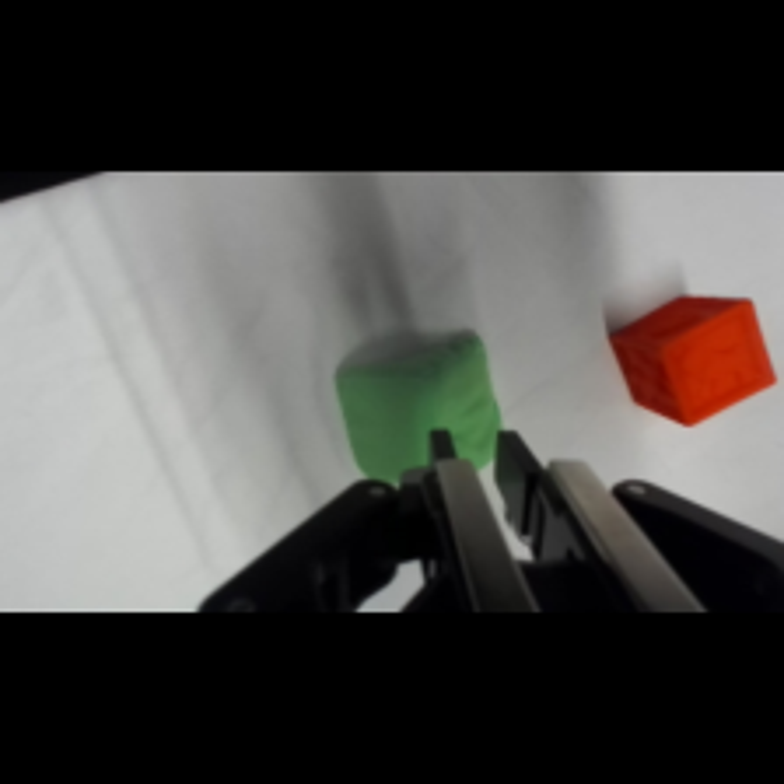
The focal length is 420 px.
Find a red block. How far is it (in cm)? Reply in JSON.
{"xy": [691, 362], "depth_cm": 24.3}
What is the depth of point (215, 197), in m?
0.248
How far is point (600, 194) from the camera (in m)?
0.264
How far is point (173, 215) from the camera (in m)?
0.249
